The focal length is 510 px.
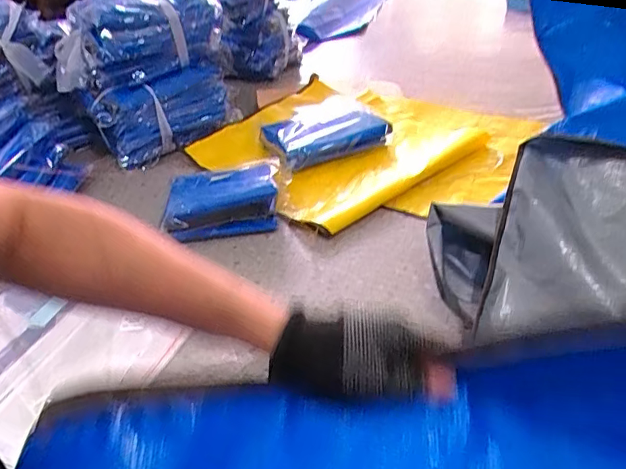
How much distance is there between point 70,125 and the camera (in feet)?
4.33

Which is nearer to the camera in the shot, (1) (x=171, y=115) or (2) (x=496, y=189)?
(2) (x=496, y=189)

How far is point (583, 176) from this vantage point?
72.3 centimetres

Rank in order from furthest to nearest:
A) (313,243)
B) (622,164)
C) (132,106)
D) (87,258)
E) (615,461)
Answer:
(132,106) → (313,243) → (622,164) → (87,258) → (615,461)

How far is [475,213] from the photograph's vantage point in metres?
0.80

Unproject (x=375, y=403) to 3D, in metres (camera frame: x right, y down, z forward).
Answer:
(0.040, 0.110, 0.329)

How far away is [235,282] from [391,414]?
5.53 inches

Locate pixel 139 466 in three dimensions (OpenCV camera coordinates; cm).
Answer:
(-10.6, 14.2, 31.1)

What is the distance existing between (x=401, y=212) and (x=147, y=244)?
0.73m

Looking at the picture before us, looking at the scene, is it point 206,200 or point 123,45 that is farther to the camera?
point 123,45

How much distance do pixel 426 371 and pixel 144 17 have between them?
110.9 cm

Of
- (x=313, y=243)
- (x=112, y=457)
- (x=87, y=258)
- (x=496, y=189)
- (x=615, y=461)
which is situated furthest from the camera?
(x=496, y=189)

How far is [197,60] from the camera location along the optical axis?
1.31m

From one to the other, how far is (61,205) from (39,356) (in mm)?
470

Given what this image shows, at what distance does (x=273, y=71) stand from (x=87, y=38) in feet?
2.23

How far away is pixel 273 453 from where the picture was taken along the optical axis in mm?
322

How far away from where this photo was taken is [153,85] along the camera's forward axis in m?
1.26

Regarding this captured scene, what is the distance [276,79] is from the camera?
170.0 cm

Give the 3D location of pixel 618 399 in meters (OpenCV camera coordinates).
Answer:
(0.163, 0.088, 0.271)

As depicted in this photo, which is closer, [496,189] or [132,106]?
[496,189]

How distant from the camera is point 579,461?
11.32 inches

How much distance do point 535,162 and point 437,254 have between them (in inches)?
8.05

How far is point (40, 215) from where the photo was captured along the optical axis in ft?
1.22
